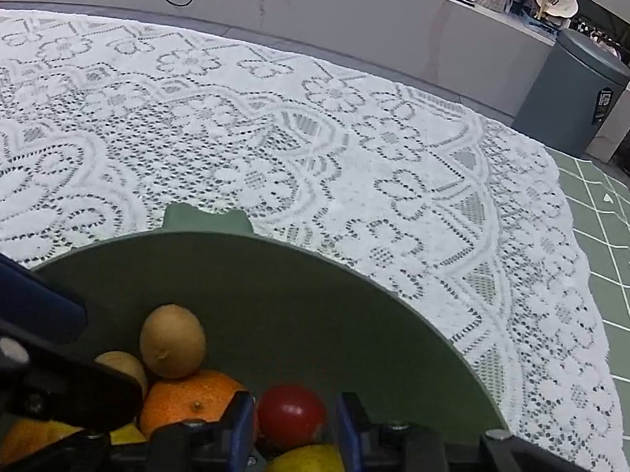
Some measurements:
Sweeping your eyes left to right across the picture, which one do you see second, the brown fruit @ (174, 344) or the red cherry tomato @ (292, 414)?

the red cherry tomato

Should a gripper that must stay clear of the red cherry tomato @ (292, 414) avoid moving right from the brown fruit @ (174, 344), as seen by the camera?

yes

